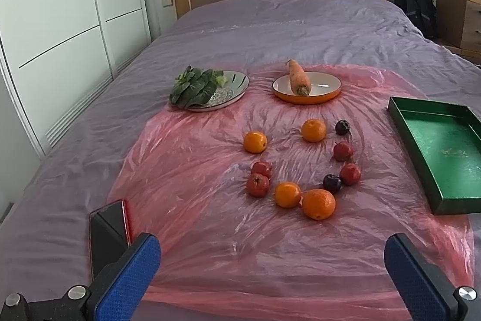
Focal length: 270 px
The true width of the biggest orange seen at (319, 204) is 5 centimeters.
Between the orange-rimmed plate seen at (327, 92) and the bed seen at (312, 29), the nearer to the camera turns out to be the orange-rimmed plate.
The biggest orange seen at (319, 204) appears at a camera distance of 34 centimeters.
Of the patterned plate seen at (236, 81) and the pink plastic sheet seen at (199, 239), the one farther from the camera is the patterned plate.
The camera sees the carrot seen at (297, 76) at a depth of 61 centimeters.
